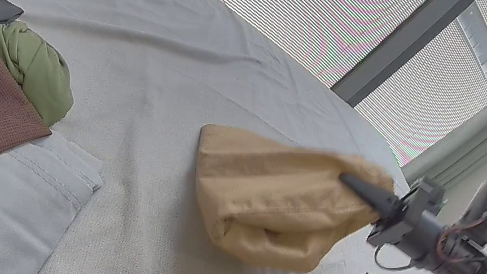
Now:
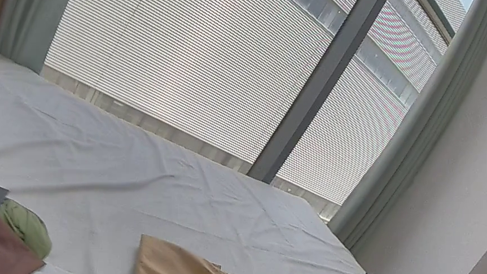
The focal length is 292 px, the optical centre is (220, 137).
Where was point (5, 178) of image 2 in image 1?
[27, 1]
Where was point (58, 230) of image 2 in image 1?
[90, 87]
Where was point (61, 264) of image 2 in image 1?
[81, 140]
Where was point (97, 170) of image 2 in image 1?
[166, 27]
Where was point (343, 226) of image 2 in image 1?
[414, 180]
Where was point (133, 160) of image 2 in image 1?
[212, 31]
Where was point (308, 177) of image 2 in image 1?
[396, 113]
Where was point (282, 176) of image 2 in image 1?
[369, 104]
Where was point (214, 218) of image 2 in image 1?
[302, 128]
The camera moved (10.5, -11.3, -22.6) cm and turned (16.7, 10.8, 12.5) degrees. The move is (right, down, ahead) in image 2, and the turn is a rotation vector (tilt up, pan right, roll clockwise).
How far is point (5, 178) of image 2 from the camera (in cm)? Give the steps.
In image 1: (27, 1)
Lens distortion: too large to triangulate
Depth ≈ 55.6 cm
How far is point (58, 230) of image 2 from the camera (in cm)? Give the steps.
In image 1: (90, 87)
Lens distortion: too large to triangulate
Depth ≈ 54.1 cm
